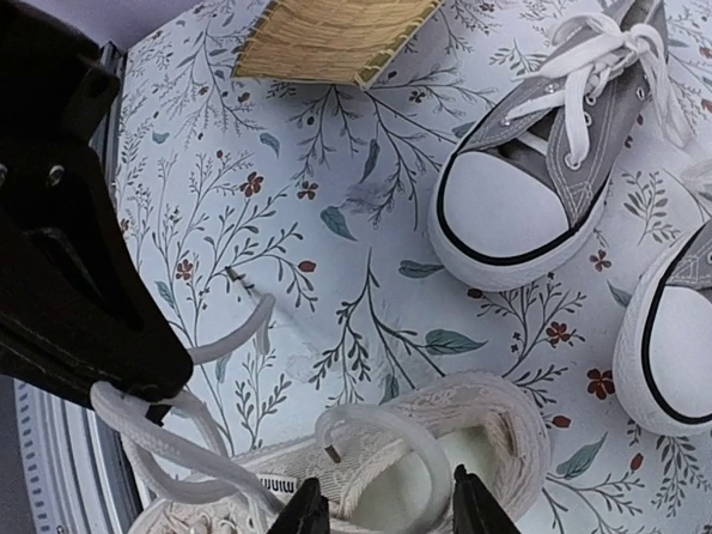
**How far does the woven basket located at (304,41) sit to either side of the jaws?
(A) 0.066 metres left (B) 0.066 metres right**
A

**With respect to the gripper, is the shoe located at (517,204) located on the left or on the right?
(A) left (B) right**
B

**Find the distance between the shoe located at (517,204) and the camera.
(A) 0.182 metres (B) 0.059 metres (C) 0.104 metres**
A

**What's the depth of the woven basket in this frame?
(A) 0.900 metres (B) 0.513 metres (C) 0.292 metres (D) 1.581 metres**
C

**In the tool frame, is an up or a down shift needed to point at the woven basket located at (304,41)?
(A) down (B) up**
B

